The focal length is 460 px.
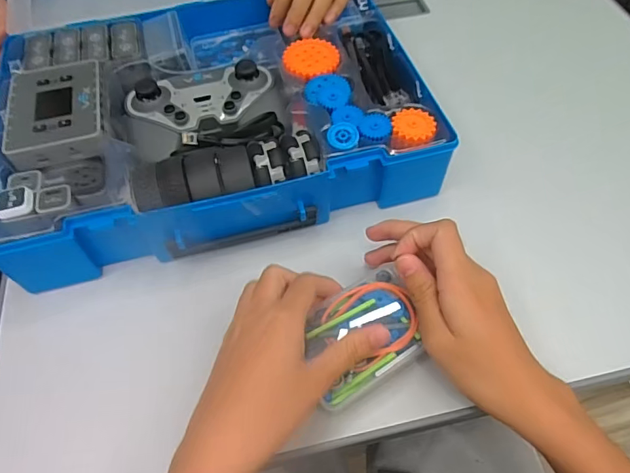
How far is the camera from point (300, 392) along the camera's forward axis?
0.823 ft

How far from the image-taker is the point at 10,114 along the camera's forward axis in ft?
1.26

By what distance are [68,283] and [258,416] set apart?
0.22 m

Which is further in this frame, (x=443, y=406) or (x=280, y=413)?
(x=443, y=406)

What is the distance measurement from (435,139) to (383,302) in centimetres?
13.9

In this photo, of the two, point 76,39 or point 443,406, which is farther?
point 76,39

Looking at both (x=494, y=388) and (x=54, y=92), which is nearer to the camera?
(x=494, y=388)

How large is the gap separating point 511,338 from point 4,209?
1.165ft

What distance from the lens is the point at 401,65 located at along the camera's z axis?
1.371 ft

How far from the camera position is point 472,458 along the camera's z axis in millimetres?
431

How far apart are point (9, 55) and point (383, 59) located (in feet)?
1.14

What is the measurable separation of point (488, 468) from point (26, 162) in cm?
48.1

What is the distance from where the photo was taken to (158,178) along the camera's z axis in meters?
0.34

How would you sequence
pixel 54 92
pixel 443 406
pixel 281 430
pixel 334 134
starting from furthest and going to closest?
pixel 54 92 → pixel 334 134 → pixel 443 406 → pixel 281 430

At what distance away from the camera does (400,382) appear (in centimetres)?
32.8

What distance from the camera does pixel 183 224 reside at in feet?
1.13

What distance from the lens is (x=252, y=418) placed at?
0.23 m

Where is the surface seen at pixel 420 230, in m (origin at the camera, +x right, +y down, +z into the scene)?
(0.071, -0.004, 0.308)

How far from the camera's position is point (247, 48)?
0.49 metres

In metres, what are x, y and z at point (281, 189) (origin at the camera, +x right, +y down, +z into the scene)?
(-0.025, -0.035, 0.349)

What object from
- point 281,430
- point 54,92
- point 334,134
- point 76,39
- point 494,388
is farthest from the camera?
point 76,39

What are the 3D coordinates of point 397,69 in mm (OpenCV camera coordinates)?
(75, -151, 419)

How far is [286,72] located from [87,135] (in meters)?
0.18
